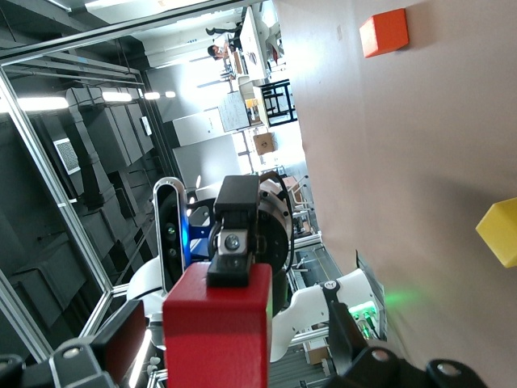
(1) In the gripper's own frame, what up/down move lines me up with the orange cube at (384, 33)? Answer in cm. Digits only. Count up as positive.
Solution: 25.7
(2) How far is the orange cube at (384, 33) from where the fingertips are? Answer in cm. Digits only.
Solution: 44.7
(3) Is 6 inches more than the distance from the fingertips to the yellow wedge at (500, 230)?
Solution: no
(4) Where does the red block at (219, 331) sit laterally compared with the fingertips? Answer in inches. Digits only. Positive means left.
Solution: 0.4
